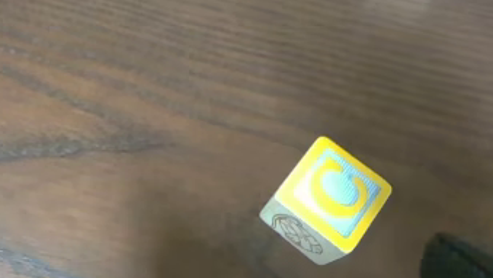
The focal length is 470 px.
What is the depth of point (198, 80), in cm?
20.8
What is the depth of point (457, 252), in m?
0.08
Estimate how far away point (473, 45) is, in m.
0.22
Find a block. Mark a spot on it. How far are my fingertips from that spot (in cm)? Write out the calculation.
Where the fingertips would meet: at (183, 273), depth ≈ 9.5 cm
Block: at (323, 208), depth ≈ 15.4 cm
Forward = object depth − fingertip depth = 15.4 − 9.5 = 5.9 cm
Right of the fingertips ≈ 4.6 cm
Down from the fingertips ≈ 0.1 cm
Straight-line distance = √(forward² + right² + down²) = √(5.9² + 4.6² + 0.1²) = 7.5 cm
